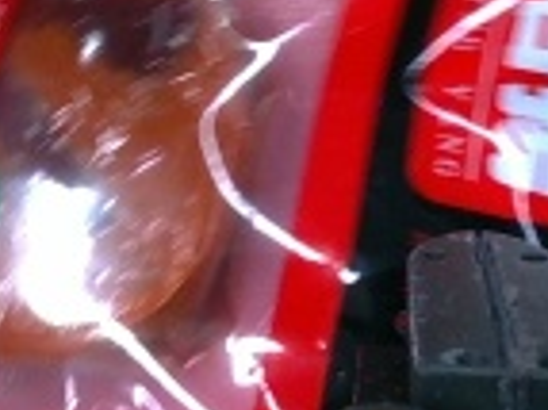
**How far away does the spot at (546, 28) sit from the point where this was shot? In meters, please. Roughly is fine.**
about 0.11m

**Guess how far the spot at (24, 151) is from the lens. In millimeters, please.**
about 116mm

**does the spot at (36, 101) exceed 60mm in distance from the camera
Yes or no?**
yes

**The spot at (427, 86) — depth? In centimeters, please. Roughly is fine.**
about 11cm

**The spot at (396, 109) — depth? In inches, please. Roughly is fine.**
about 4in

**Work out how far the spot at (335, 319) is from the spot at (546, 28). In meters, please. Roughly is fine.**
about 0.05m

